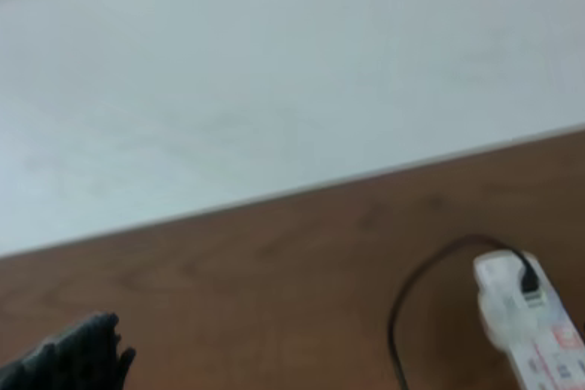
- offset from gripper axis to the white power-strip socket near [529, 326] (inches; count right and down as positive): (6.4, 9.0)
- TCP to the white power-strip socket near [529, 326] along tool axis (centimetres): 25.5
